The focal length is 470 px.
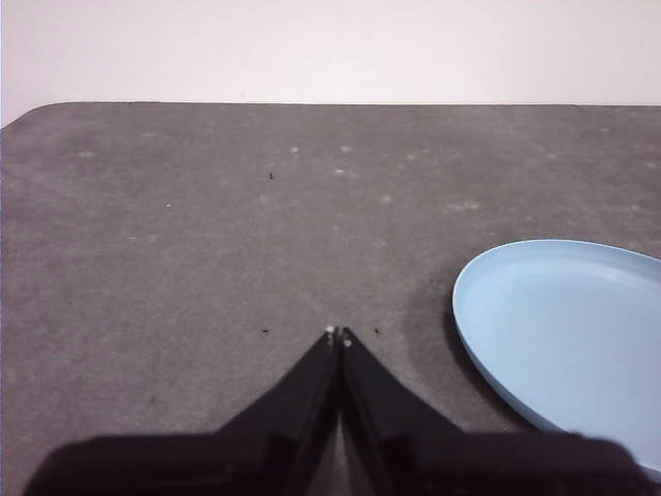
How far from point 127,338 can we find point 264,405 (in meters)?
0.239

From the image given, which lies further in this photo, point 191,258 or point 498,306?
point 191,258

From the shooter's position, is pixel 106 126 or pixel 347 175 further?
pixel 106 126

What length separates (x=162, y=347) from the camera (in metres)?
0.290

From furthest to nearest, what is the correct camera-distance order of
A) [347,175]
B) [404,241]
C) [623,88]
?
[623,88] > [347,175] > [404,241]

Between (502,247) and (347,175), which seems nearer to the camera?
(502,247)

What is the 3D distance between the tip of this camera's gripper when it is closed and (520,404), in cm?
14.8

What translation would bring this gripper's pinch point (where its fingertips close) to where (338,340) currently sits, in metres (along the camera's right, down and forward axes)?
(0.000, -0.003, -0.011)

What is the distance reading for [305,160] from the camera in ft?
1.812

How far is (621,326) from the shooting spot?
31.8 cm

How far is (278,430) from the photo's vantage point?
79 mm

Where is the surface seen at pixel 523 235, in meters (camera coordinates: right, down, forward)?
(0.168, -0.013, 0.427)

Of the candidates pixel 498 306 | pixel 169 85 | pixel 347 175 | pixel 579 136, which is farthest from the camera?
pixel 169 85

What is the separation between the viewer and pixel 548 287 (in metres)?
0.350

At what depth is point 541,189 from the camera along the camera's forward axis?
512 mm

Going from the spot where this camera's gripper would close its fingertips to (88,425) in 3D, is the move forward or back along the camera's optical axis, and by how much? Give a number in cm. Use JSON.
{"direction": "forward", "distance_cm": 10.9}

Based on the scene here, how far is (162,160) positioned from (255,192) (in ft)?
0.445

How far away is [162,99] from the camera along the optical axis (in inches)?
28.47

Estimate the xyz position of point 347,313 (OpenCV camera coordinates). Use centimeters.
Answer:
(0.6, 4.5, 32.4)

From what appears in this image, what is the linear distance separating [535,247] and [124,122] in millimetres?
545

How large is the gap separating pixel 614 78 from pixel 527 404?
0.751m

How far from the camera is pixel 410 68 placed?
2.423ft

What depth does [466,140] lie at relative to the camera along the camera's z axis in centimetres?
63.5

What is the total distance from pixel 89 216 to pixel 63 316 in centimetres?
13.8

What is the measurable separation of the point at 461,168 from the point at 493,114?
240 mm

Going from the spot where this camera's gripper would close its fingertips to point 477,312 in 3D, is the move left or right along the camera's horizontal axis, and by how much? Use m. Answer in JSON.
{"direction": "right", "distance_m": 0.095}

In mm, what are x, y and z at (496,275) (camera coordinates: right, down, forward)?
(116, 19, 345)
